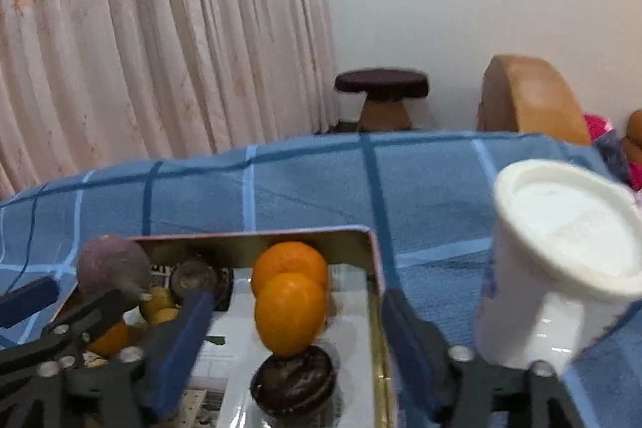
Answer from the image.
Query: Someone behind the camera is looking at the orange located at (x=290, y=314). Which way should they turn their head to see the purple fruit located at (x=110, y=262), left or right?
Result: Left
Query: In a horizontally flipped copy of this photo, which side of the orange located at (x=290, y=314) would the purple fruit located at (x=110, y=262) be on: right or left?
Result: Right
